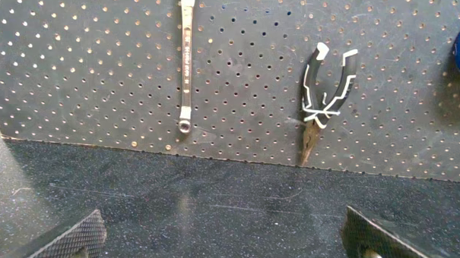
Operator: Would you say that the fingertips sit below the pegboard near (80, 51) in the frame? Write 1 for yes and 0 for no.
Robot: 1
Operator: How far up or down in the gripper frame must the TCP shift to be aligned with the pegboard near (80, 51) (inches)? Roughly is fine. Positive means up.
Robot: 1
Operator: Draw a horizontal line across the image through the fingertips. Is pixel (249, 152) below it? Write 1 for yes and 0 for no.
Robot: 0
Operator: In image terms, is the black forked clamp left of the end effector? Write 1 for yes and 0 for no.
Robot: 0
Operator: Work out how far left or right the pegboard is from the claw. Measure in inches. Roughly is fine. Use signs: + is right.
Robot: -8
